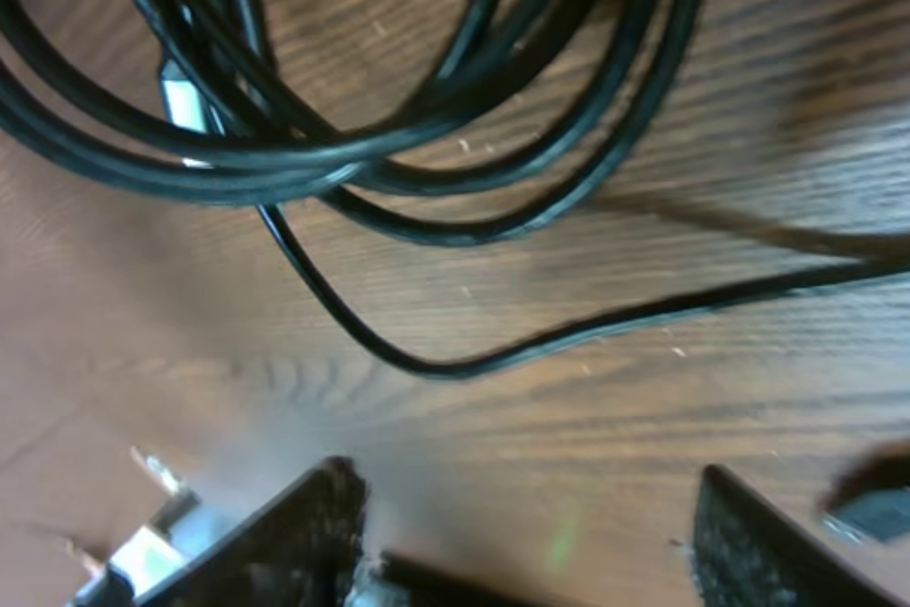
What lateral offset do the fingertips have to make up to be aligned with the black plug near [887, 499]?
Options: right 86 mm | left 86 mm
right 86 mm
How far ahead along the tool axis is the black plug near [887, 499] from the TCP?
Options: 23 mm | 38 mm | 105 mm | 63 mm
38 mm
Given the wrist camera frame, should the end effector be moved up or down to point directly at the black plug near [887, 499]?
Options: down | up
down
